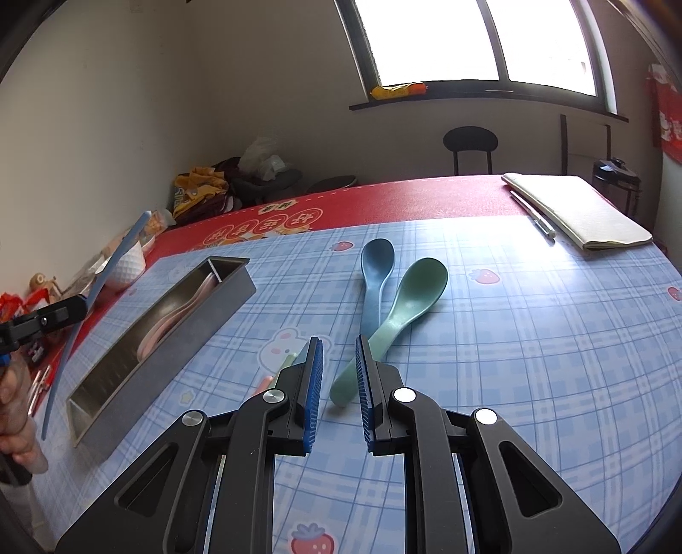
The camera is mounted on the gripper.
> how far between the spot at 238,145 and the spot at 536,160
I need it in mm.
My estimate is 1547 millimeters.
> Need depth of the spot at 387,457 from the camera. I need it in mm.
125 millimeters.
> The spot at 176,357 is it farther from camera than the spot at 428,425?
yes
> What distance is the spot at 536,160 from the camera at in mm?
Looks like 881 millimeters.
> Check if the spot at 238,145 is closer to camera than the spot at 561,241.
no
